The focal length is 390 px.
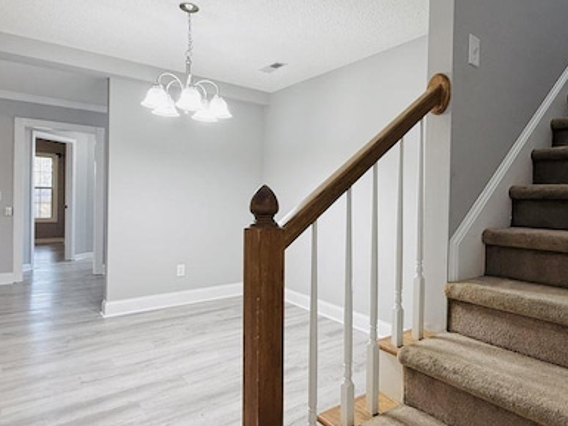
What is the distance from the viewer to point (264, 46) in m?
3.36

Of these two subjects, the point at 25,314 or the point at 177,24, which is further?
the point at 25,314

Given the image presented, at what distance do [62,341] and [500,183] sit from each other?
3416 mm

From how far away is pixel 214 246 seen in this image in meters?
4.68

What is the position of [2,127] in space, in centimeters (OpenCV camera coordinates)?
(-349, -108, 541)

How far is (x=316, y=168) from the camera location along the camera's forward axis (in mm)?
4062

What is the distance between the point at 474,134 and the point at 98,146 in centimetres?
573

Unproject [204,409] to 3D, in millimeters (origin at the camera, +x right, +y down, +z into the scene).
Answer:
(-427, 1098, 2288)

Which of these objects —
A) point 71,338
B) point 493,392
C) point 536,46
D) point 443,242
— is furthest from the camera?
point 71,338

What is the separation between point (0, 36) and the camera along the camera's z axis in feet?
11.0

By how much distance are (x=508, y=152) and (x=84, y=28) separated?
3.16 m

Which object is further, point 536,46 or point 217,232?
point 217,232

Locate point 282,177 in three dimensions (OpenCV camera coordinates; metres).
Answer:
(0.01, -0.42, 4.60)

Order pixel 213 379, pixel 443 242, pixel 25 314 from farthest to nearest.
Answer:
pixel 25 314 > pixel 213 379 > pixel 443 242

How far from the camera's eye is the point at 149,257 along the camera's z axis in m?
4.26

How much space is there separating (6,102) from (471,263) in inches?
235

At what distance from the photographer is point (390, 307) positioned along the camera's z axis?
319 centimetres

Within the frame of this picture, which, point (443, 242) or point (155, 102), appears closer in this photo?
point (443, 242)

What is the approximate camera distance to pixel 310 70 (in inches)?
153

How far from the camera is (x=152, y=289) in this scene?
14.0ft

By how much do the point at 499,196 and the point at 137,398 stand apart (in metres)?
2.27

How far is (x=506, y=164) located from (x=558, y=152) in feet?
0.96

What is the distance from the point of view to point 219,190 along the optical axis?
4.68m
